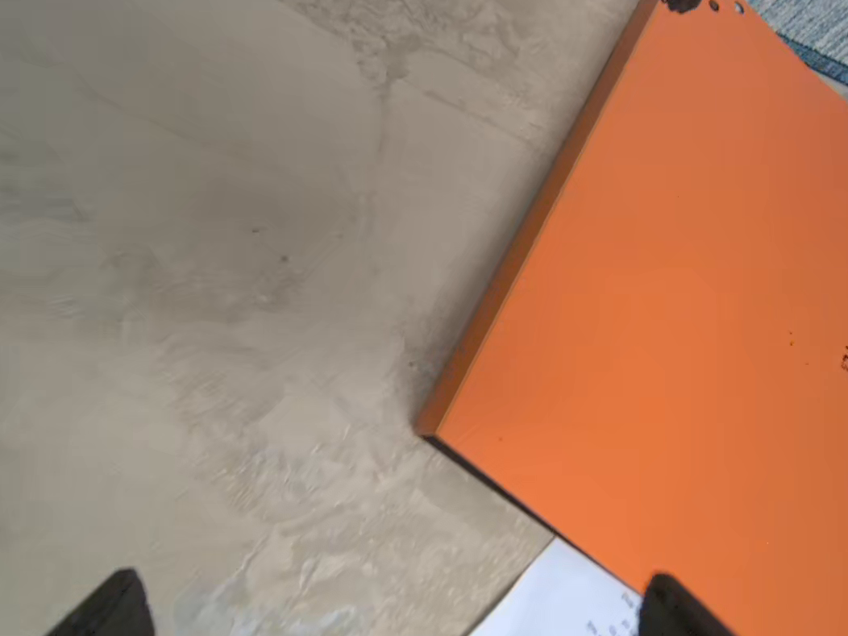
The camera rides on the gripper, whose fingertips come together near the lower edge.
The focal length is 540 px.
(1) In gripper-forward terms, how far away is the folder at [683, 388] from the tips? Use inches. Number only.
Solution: 5.4
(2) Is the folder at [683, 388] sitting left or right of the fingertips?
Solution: right
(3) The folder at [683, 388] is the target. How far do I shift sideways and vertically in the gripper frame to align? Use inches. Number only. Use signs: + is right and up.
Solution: 5.0, -2.2
